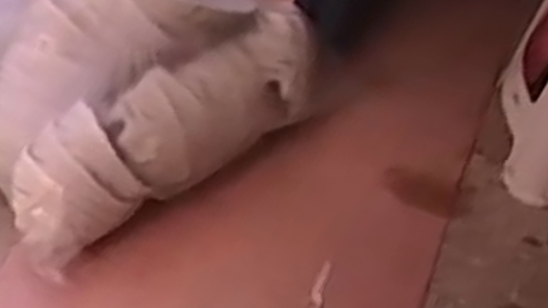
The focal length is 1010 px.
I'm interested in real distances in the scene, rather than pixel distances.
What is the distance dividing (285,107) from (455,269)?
0.31m

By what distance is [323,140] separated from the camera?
140.2cm

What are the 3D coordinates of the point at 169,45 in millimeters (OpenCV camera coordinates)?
(-141, -147, 1357)

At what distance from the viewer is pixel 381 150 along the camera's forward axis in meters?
1.44

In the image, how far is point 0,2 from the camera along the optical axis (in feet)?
4.63

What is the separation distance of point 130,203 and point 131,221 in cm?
2.3

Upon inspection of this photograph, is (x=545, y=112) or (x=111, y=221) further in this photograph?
(x=545, y=112)

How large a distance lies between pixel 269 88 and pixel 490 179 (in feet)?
1.12

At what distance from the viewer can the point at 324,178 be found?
4.511 feet

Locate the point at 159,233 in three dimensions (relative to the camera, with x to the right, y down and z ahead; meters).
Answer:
(-0.143, 0.099, 1.260)

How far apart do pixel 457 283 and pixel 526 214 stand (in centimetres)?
17.4

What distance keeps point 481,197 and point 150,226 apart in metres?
0.48

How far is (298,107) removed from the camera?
55.07 inches

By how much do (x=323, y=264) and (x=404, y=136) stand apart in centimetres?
24.7

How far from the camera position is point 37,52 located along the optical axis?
1.30m

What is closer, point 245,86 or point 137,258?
point 137,258

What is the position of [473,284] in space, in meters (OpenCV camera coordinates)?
(0.251, 0.165, 1.325)

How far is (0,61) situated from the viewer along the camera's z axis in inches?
52.79

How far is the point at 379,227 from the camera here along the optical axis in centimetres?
137.3

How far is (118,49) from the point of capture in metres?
1.32

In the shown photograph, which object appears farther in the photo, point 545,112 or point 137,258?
point 545,112
